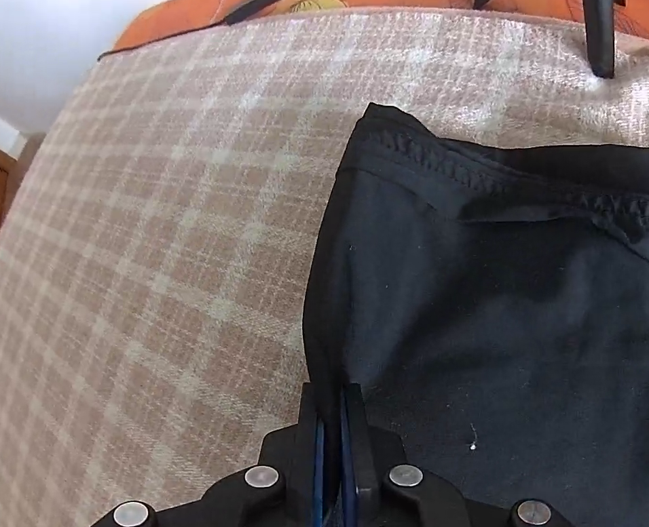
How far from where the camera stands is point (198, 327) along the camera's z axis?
19.5 cm

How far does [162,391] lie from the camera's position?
191 millimetres

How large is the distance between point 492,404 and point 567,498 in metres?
0.047

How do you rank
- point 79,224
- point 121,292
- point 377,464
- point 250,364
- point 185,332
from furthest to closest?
1. point 79,224
2. point 121,292
3. point 185,332
4. point 250,364
5. point 377,464

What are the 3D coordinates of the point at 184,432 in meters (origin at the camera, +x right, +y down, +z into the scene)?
(-0.066, 0.079, 0.178)

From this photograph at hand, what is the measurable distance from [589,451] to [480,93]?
0.533ft

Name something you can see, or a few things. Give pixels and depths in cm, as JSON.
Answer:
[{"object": "dark navy pants", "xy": [590, 329], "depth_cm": 12.6}, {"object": "plaid blanket", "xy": [182, 220], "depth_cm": 22.6}]

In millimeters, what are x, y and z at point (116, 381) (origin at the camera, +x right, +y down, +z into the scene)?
(-116, 65, 206)

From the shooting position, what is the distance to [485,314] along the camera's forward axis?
13.9cm

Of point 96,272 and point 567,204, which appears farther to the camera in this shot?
point 96,272

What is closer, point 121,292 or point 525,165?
point 525,165

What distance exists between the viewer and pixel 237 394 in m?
0.174

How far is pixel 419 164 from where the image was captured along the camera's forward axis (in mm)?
164

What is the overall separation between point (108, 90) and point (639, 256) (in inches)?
16.93

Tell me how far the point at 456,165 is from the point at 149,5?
1.547 ft

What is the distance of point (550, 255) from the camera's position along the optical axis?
0.138 metres

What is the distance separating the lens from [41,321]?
10.21 inches

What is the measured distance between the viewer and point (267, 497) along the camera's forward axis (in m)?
0.069
